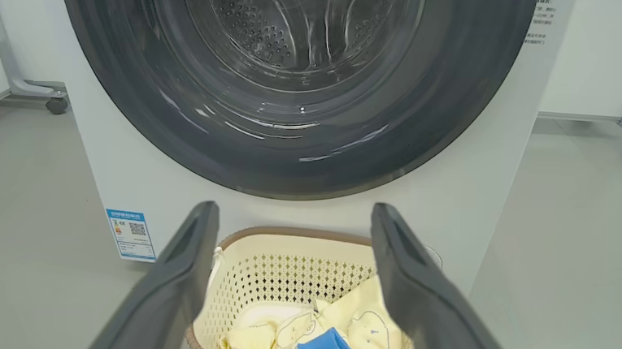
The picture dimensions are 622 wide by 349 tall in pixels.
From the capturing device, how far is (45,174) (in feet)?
3.06

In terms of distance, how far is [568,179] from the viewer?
0.99 m

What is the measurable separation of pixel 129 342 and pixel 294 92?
18.17 inches

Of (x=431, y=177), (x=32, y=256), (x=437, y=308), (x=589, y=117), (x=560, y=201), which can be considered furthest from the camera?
(x=589, y=117)

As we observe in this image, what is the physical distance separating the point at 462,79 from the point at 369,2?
0.13m

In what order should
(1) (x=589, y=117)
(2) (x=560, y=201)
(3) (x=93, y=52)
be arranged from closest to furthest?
(3) (x=93, y=52) < (2) (x=560, y=201) < (1) (x=589, y=117)

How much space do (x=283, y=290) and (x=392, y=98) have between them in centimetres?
35.2

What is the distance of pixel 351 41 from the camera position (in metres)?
0.47

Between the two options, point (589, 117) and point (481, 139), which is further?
point (589, 117)

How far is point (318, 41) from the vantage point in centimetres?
48.7

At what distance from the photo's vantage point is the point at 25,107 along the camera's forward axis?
1245 mm

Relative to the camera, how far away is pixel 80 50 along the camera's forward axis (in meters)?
0.47

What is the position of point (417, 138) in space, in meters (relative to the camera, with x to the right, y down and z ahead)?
(0.118, -0.040, 0.449)

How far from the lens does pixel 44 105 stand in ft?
4.13

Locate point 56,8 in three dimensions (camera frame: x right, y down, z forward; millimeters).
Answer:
(-296, -194, 440)

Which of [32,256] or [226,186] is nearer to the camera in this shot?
[226,186]

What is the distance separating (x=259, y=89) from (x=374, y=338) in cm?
34.6

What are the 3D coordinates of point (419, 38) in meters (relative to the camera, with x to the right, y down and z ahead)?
(0.114, -0.144, 0.423)

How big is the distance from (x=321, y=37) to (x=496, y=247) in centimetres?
54.4

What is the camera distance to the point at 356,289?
603mm

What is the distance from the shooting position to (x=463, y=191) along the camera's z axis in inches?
20.71

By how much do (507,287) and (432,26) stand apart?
19.59 inches

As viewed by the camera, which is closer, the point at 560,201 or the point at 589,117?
the point at 560,201
